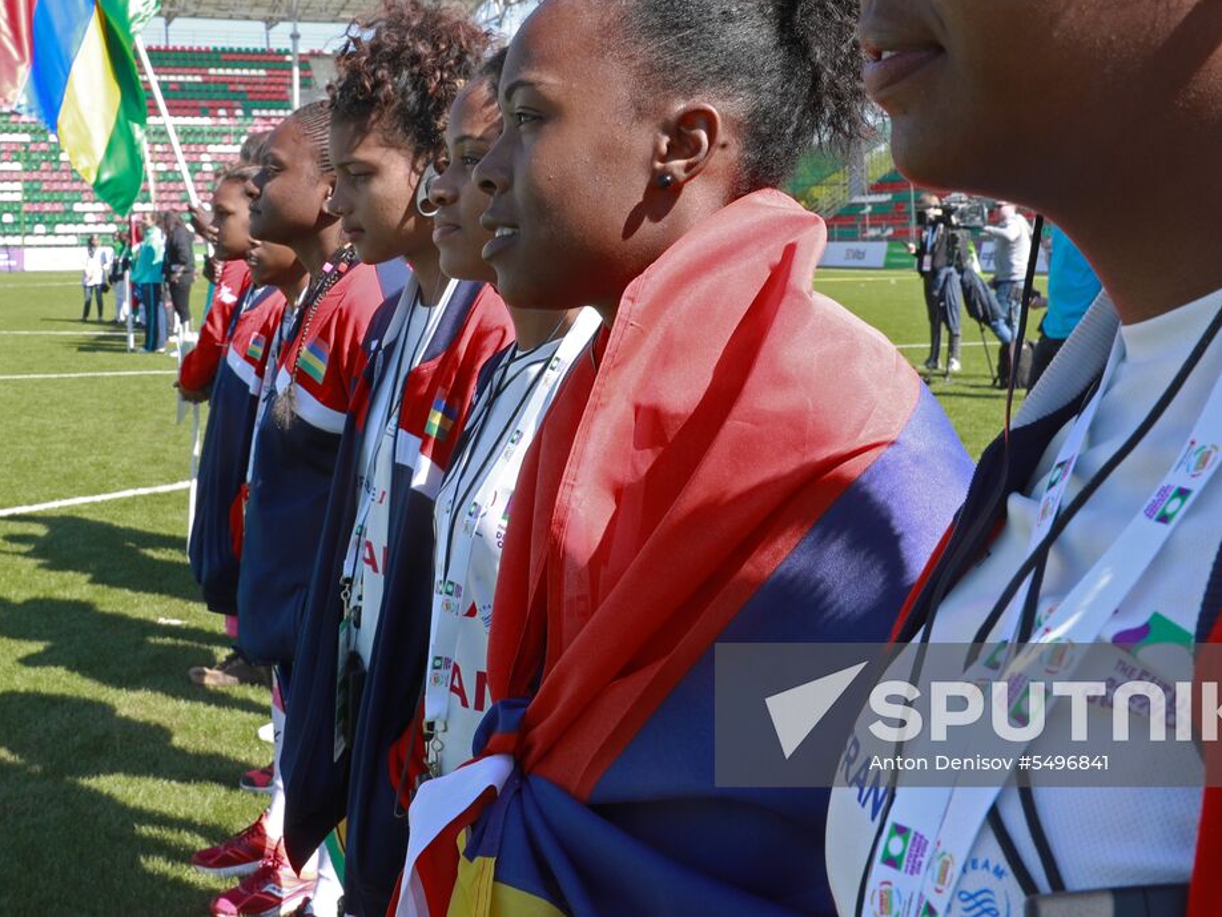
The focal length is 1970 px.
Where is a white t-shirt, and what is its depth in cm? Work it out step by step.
Location: (1141, 619)
Edges: (1001, 911), (1208, 294)
Size in pixels = √((1208 - 1001)² + (911 - 294)²) = 651 px
Real size ≈ 31.6 cm
Distance from the camera = focal length × real size / size in pixels = 1970 × 31.6 / 651 = 95.6 cm
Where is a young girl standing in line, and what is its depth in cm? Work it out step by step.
Location: (390, 447)
Edges: (353, 903), (419, 0)
Size in pixels = √((419 - 353)² + (903 - 0)²) = 905 px
Real size ≈ 90.0 cm
Distance from the camera = focal length × real size / size in pixels = 1970 × 90.0 / 905 = 195.9 cm
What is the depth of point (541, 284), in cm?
155.1
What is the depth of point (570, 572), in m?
1.348
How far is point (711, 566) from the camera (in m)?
1.283
